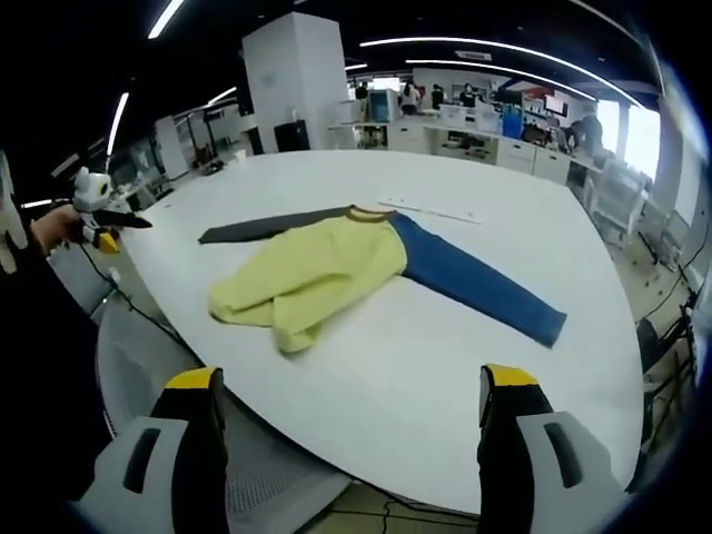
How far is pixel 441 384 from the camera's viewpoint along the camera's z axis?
253mm

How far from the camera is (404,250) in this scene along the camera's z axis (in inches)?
18.01

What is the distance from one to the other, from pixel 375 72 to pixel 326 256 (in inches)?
275.78

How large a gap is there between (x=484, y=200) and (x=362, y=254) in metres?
0.438

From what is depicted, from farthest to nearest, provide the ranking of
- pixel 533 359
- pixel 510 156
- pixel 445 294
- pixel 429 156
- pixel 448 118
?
pixel 448 118
pixel 510 156
pixel 429 156
pixel 445 294
pixel 533 359

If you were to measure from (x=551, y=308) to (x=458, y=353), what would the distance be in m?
0.205

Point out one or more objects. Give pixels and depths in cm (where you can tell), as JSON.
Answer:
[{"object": "grey mesh chair", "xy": [234, 467]}, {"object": "thin pale strip", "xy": [428, 211], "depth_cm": 57.6}]

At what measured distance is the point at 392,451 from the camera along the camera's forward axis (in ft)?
0.654

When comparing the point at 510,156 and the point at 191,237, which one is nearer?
the point at 191,237

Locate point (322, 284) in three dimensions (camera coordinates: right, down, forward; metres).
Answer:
(-0.052, 0.028, 0.416)

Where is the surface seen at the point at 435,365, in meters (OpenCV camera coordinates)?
(0.110, 0.127, 0.275)

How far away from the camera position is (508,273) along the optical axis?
1.237 feet

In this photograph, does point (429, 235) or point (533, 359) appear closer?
point (533, 359)

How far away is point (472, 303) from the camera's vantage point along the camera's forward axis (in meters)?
0.341

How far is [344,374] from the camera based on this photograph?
28.6 centimetres

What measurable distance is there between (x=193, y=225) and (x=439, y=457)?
96.0 centimetres

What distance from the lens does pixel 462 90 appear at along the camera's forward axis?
14.302 feet

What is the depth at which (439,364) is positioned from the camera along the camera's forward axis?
27.5 cm
